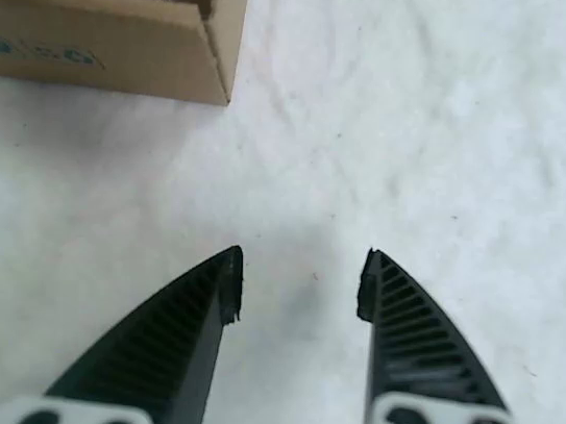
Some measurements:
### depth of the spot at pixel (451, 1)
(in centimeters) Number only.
16.4

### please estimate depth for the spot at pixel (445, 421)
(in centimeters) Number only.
7.5

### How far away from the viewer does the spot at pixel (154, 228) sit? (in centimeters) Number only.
15.6

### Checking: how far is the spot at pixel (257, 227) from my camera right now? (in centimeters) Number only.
15.5

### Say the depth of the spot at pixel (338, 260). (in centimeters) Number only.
15.3

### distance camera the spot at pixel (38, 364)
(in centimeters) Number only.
15.1

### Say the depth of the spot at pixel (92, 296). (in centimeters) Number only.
15.3

